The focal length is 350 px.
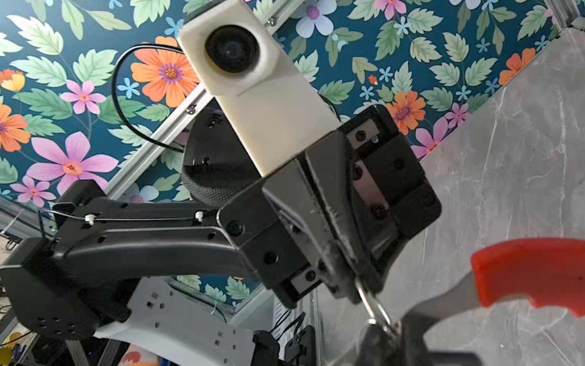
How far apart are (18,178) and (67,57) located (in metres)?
0.25

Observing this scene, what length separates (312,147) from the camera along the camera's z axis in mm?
175

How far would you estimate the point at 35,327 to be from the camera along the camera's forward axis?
1.470ft

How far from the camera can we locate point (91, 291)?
44.1 centimetres

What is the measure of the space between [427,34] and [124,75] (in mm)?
553

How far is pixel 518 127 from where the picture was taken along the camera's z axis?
1.695 ft

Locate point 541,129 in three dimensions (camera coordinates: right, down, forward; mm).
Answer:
(400, -78, 477)

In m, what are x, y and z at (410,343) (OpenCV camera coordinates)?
(0.028, 0.035, 0.082)

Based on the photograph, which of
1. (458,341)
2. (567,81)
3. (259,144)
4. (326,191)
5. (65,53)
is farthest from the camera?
(65,53)

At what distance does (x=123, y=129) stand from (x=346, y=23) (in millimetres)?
450

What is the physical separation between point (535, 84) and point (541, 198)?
233 mm

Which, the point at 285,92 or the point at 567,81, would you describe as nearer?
the point at 285,92

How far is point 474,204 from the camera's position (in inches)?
20.50

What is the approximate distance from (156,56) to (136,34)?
0.137 ft

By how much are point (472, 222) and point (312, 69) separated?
1.305ft

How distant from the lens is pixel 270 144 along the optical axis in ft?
0.65

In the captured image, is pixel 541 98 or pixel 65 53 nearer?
pixel 541 98

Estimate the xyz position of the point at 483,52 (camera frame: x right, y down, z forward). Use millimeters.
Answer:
(396, -255, 633)

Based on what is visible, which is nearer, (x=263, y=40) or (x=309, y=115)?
(x=263, y=40)

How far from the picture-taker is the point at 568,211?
0.39m

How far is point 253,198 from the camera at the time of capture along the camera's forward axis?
0.606 feet

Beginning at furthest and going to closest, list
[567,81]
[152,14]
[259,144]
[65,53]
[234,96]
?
[65,53]
[152,14]
[567,81]
[259,144]
[234,96]

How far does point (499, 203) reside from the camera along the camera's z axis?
481 millimetres
